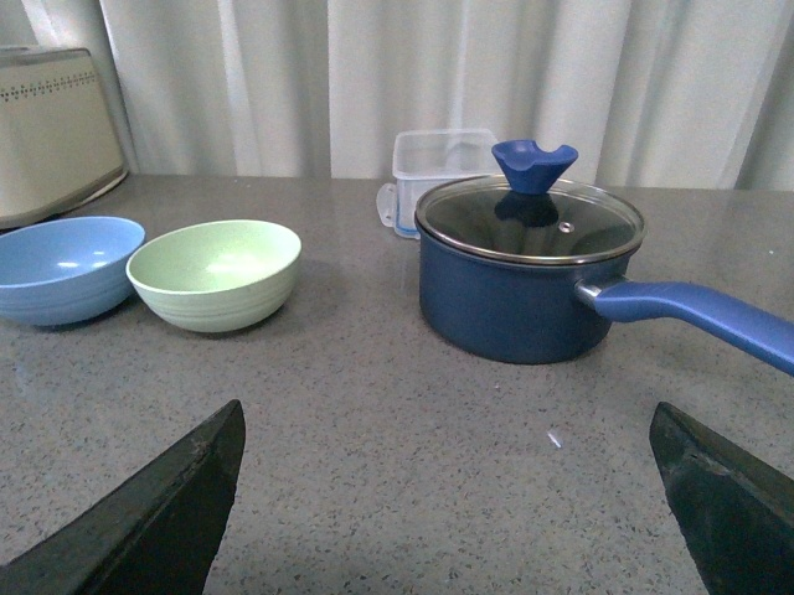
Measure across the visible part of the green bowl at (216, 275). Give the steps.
Real size ≈ 12.6 cm
Edges: (128, 275), (297, 275)
Size in the image = 297 − 128 = 169 px
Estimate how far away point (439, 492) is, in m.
0.265
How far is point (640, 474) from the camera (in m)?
0.275
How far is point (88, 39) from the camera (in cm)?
66.4
